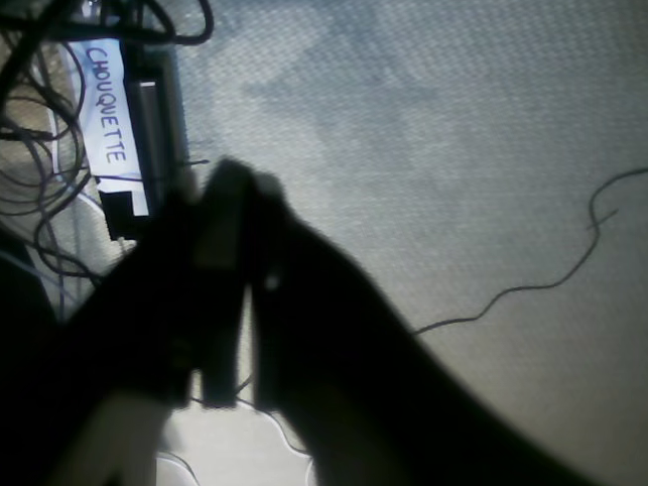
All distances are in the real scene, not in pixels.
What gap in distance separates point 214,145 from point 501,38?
321 millimetres

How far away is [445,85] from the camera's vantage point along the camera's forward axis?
62.8 centimetres

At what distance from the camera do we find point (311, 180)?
0.661 m

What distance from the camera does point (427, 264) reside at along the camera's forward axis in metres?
0.756

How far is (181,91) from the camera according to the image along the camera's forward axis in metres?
0.578

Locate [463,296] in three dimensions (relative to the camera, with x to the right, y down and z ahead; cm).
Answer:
(18.3, 7.4, 79.6)

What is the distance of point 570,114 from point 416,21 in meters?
0.213

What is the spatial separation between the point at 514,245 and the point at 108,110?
0.529m

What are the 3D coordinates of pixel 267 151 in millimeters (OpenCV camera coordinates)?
(-67, -104, 632)

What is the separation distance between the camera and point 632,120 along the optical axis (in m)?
0.684

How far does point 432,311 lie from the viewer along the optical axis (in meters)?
0.803

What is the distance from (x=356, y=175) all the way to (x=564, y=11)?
26.3 cm

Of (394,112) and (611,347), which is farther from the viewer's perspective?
(611,347)

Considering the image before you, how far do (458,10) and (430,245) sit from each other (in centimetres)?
28.3

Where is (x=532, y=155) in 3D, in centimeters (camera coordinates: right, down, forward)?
(23.6, -10.1, 69.2)

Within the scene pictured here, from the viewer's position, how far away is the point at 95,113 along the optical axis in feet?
1.859

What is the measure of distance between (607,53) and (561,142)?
0.101 metres

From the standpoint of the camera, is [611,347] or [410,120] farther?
[611,347]

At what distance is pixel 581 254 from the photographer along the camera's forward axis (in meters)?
0.784

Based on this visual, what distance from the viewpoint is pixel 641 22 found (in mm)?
623
